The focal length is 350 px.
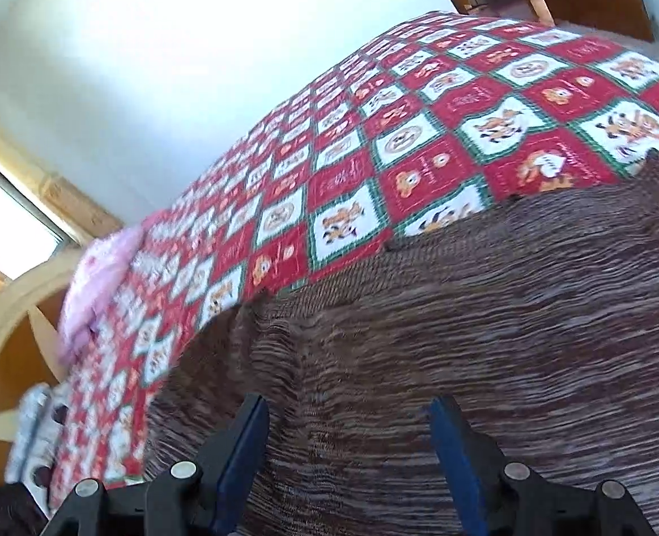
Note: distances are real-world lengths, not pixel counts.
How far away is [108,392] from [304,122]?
0.74 meters

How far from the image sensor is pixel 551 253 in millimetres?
173

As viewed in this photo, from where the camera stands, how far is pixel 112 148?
1967 mm

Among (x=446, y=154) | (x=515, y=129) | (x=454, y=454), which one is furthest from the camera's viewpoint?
(x=446, y=154)

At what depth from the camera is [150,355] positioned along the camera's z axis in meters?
0.54

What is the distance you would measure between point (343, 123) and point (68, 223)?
5.817 feet

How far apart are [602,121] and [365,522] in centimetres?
34.6

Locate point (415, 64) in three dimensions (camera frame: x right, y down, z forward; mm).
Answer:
(150, -383, 554)

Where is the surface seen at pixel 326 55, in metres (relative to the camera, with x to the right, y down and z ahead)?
(-0.036, -1.280, 1.810)

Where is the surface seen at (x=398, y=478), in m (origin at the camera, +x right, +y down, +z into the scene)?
(0.034, 0.105, 0.150)

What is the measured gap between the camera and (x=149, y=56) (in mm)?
1652

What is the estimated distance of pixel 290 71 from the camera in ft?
6.10

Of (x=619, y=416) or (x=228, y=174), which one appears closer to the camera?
(x=619, y=416)

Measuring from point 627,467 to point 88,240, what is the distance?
2.15m

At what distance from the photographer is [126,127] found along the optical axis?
190.2 centimetres

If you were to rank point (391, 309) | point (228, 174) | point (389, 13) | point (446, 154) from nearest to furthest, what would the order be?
1. point (391, 309)
2. point (446, 154)
3. point (228, 174)
4. point (389, 13)

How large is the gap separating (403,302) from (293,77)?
205.5 centimetres

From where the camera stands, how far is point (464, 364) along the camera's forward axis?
17.0 centimetres

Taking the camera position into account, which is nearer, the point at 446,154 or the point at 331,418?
the point at 331,418

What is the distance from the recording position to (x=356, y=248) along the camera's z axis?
32.4 cm

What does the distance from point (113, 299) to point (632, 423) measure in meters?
1.41

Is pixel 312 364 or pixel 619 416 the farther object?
pixel 312 364

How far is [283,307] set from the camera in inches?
12.56
